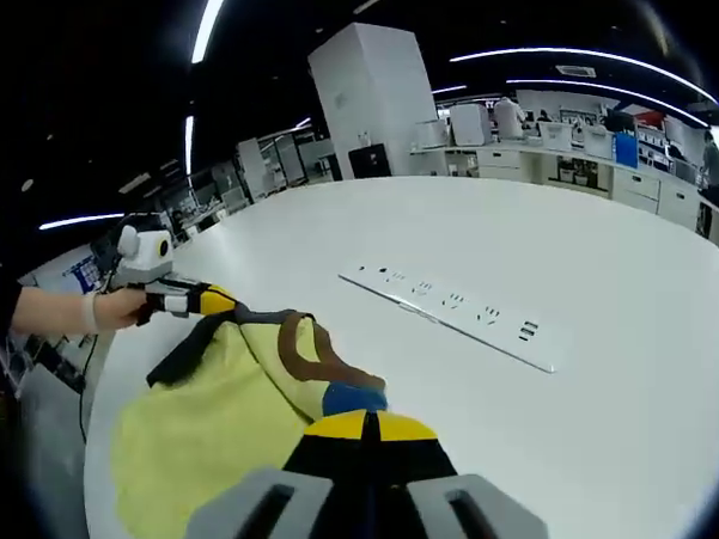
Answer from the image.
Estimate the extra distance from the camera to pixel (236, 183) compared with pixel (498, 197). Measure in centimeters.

461.0 centimetres

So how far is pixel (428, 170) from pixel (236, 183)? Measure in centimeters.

443.6 centimetres

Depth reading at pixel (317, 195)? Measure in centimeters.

105.2 centimetres

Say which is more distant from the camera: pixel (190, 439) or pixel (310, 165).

pixel (310, 165)

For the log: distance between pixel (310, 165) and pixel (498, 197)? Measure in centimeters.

526.5 centimetres

